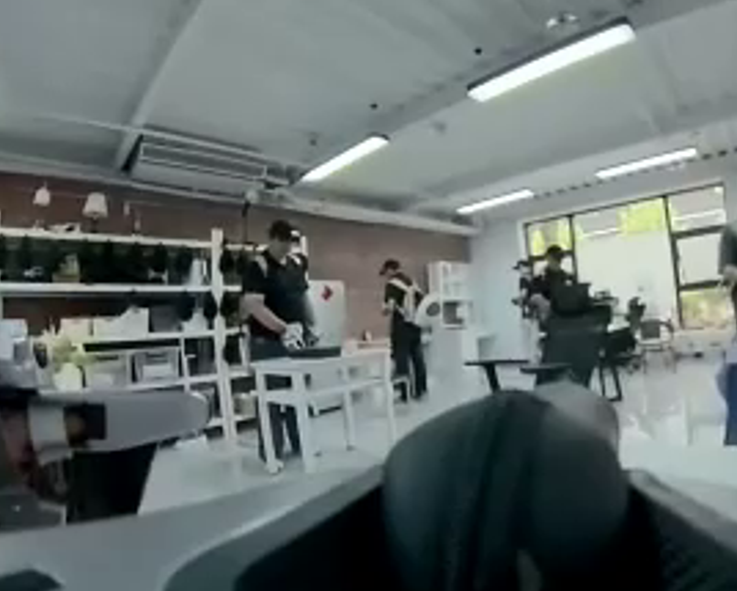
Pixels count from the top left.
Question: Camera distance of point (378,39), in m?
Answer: 2.720 m

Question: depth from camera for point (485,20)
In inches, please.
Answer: 94.8 in

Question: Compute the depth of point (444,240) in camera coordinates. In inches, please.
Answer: 234.6 in

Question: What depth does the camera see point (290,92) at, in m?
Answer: 3.438 m

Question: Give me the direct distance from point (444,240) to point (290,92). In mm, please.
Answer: 3233 mm

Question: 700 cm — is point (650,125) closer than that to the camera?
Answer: yes

